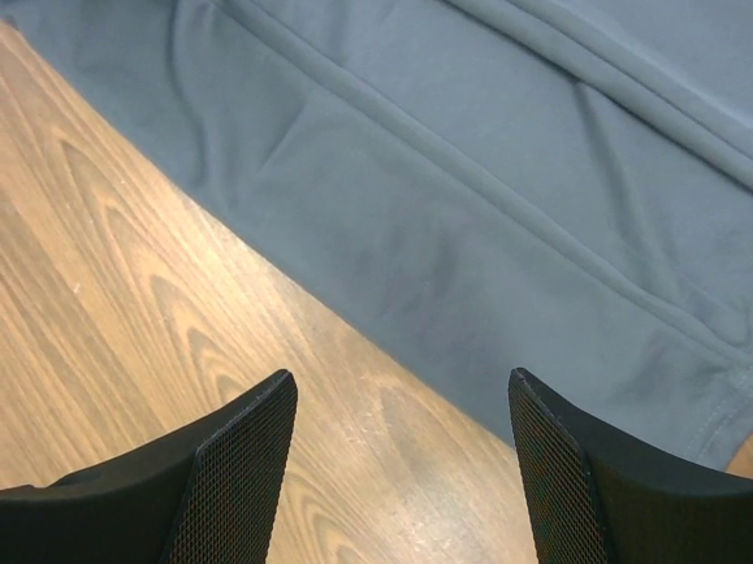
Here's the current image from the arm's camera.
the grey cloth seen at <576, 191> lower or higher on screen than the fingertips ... higher
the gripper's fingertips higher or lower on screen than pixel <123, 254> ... lower
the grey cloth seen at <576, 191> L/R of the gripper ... right
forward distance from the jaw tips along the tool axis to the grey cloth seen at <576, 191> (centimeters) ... 12.1
